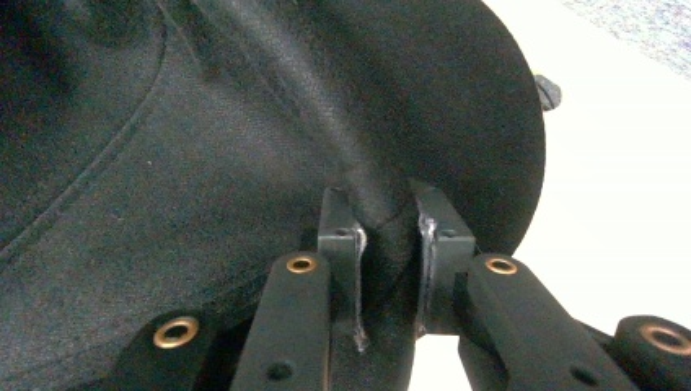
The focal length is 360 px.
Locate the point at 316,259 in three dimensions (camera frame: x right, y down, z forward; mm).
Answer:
(-6, 14, 76)

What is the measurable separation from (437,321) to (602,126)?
1.257 ft

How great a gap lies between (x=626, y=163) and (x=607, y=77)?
9.2cm

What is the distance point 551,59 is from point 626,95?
0.267 ft

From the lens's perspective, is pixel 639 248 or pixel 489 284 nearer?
pixel 489 284

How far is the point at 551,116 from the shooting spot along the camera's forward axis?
1.224 feet

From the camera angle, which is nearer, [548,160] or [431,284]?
[431,284]

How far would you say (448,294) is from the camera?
0.267ft

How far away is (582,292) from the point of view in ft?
1.16

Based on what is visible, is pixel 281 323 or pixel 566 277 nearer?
pixel 281 323

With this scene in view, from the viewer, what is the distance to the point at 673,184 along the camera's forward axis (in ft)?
1.13

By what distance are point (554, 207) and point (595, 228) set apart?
43 millimetres

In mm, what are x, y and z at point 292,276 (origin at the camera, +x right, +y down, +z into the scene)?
(-11, 16, 71)

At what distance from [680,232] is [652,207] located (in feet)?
0.10

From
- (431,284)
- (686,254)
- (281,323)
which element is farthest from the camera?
(686,254)

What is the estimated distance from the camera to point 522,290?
66 millimetres

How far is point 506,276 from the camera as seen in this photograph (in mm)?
70

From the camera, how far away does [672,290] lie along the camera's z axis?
33.8 centimetres

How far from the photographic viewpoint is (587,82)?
36.9cm

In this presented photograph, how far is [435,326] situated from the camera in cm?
8.4

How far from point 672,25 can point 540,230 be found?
33.06 inches

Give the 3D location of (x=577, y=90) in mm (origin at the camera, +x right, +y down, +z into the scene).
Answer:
(245, -110, 370)

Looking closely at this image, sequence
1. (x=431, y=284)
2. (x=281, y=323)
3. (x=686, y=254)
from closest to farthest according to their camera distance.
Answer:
1. (x=281, y=323)
2. (x=431, y=284)
3. (x=686, y=254)
